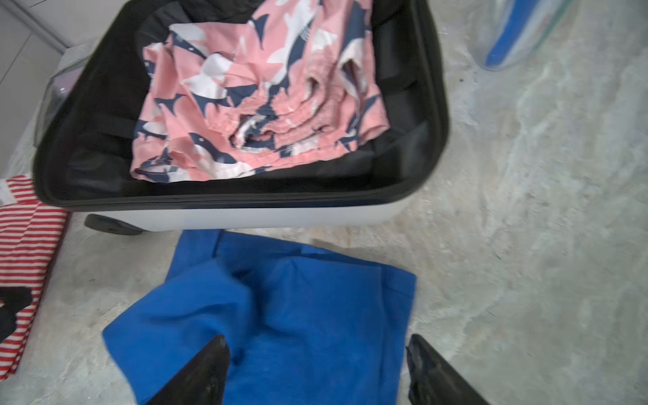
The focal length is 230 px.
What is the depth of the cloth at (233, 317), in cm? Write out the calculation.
Actual span ≈ 28.1 cm
Opposite edges: (119, 316), (407, 320)
Span in pixels = sqrt((407 - 119)^2 + (320 - 316)^2) = 288 px
Depth = focal length * actual span / span in pixels = 230 * 28.1 / 288 = 22.4 cm
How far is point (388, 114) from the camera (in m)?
0.209
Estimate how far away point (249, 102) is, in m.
0.265
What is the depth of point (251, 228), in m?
0.285
